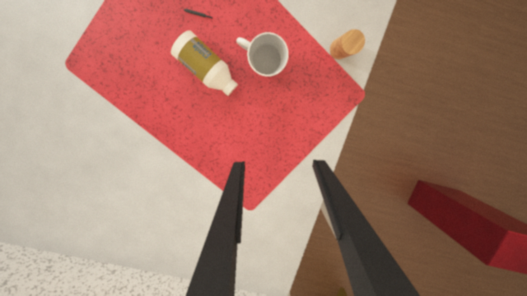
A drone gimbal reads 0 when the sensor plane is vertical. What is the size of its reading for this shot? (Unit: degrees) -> 75 deg
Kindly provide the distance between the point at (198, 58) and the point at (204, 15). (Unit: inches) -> 4 in
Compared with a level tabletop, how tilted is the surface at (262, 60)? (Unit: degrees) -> 0 deg
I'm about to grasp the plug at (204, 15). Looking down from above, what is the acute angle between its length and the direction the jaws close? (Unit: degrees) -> 15 deg
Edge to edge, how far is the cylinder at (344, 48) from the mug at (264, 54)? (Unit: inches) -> 4 in
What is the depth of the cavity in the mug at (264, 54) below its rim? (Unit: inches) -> 3 in
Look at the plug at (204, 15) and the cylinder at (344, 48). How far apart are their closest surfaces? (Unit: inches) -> 9 in
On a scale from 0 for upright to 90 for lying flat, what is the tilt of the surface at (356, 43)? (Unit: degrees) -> 90 deg
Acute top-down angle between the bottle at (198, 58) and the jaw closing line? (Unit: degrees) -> 43 deg
